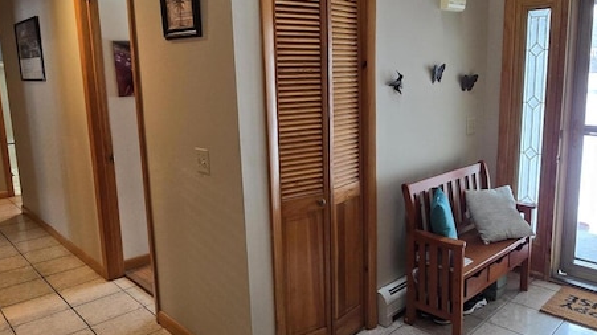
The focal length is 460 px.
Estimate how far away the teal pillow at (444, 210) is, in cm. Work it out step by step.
Edge pixels: (440, 186), (452, 239)
True size ≈ 31.5 cm
Size in the image = √((452 − 440)² + (239 − 186)²) = 54 px
Distance from the camera = focal length × true size / size in the image = 460 × 31.5 / 54 = 268.3 cm
